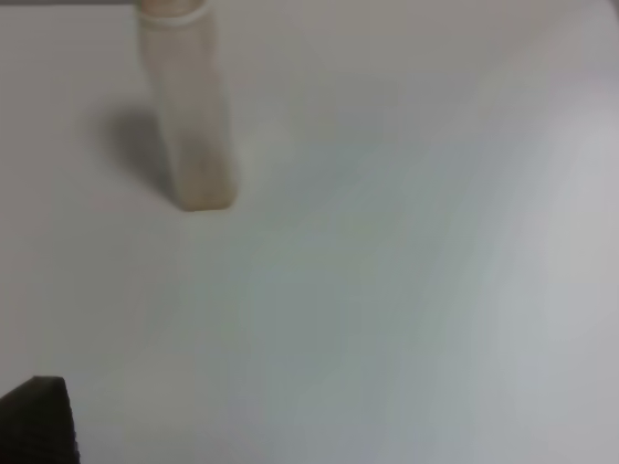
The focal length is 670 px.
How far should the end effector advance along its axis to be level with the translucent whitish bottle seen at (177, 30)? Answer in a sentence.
The translucent whitish bottle seen at (177, 30) lies ahead of the gripper tips, along the gripper axis, by 11.5 in.
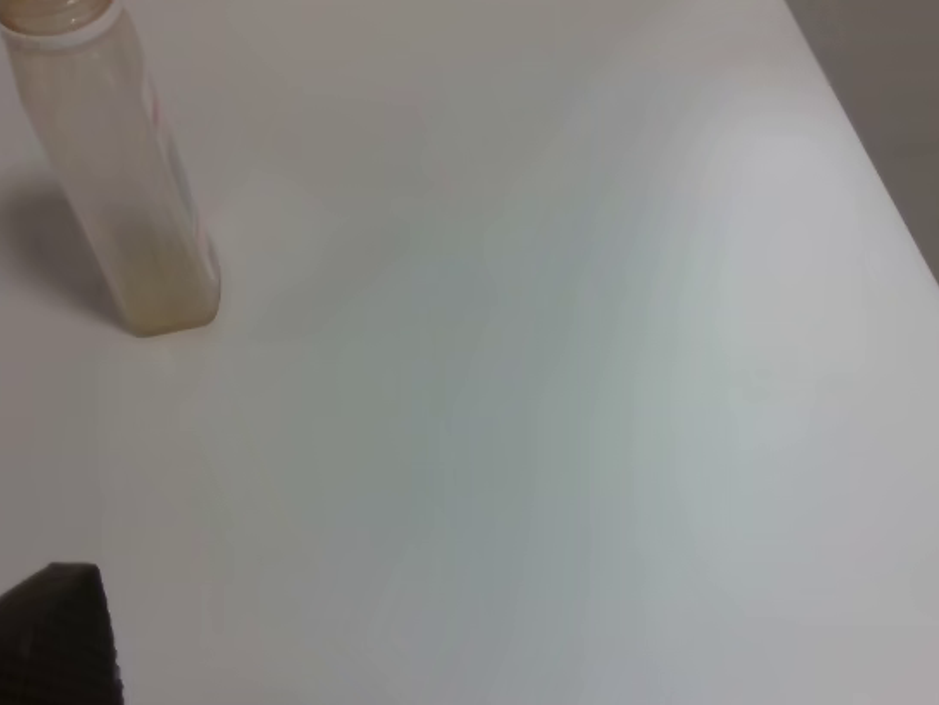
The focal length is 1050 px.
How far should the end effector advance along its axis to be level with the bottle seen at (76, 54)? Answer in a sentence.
The bottle seen at (76, 54) lies ahead of the gripper tips, along the gripper axis, by 11.0 in.
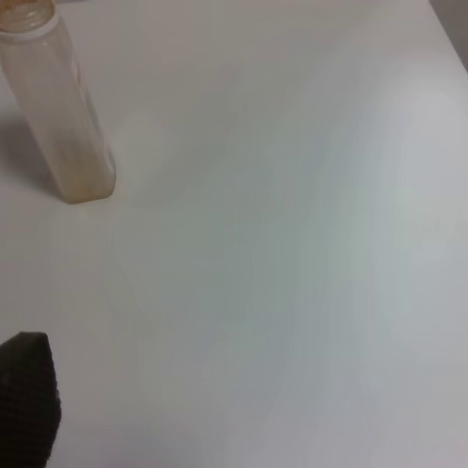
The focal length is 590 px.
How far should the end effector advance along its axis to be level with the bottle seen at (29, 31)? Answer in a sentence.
The bottle seen at (29, 31) lies ahead of the gripper tips, along the gripper axis, by 10.9 in.
